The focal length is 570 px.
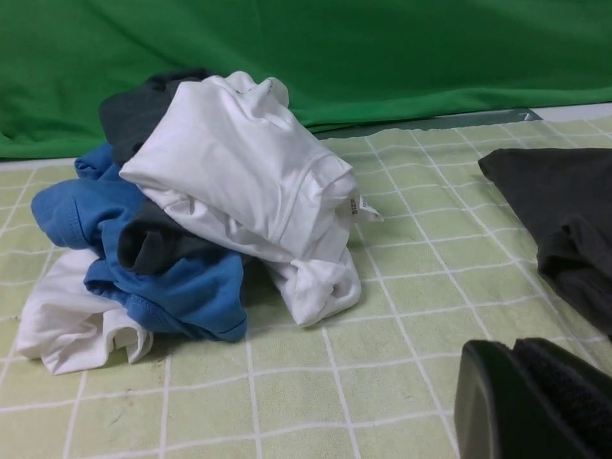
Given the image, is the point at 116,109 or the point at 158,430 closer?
the point at 158,430

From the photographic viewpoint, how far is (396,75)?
627mm

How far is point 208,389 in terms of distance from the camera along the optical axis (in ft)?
1.03

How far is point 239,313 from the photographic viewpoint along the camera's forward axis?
0.33 meters

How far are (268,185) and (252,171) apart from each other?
0.043 feet

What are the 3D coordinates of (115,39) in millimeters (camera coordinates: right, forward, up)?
(-191, 575, 190)

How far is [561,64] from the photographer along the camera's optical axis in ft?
2.12

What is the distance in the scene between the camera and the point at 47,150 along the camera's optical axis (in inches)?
22.89

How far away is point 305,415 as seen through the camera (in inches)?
11.73

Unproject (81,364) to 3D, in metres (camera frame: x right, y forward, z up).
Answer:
(-0.129, 0.326, -0.078)

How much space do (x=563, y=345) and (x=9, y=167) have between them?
0.51 metres

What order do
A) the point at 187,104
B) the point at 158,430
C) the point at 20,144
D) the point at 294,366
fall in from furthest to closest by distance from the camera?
the point at 20,144
the point at 187,104
the point at 294,366
the point at 158,430

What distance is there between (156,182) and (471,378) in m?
0.26

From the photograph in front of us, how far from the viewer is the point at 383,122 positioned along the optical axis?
625 mm

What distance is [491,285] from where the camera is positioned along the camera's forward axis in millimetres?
386

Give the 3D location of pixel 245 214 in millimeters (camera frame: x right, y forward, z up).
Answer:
(-37, 349, 9)

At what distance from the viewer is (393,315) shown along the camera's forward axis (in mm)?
363

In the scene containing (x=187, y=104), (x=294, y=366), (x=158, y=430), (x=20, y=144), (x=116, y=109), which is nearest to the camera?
(x=158, y=430)

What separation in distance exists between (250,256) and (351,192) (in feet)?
0.31

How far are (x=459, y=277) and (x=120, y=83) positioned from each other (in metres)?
0.41

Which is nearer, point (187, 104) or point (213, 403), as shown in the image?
point (213, 403)

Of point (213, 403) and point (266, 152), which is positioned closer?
point (213, 403)

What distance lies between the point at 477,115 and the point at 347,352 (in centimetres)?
38.9
